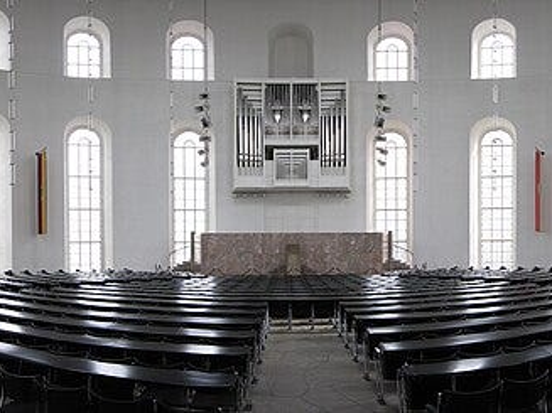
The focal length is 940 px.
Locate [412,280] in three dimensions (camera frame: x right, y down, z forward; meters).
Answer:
(3.31, 1.80, 22.62)

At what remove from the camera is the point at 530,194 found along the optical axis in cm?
3083

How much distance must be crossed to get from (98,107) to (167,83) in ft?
7.78

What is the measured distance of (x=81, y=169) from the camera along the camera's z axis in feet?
104

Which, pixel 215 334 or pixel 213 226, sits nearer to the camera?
pixel 215 334

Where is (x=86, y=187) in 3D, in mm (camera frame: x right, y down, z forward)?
(-6267, -617, 31603)

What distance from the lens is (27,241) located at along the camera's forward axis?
99.1 ft

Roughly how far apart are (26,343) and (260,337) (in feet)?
10.5

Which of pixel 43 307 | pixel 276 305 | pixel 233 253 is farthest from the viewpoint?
pixel 233 253

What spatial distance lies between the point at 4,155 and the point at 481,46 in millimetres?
16253

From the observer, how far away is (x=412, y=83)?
102 ft

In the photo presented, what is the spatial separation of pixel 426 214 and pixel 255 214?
571 centimetres

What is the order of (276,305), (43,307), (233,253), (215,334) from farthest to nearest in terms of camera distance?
(233,253), (276,305), (43,307), (215,334)

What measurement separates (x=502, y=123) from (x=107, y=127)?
1313 cm

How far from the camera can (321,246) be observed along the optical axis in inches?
1119

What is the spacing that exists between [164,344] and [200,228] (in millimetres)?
22985

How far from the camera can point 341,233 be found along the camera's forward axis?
1142 inches

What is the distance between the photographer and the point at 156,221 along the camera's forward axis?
31.4m

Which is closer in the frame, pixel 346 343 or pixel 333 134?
pixel 346 343

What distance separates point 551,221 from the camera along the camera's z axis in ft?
100.0

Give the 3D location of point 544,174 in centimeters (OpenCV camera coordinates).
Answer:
(879, -105, 3046)

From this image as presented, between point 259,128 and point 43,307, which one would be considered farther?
point 259,128

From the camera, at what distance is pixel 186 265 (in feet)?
97.7
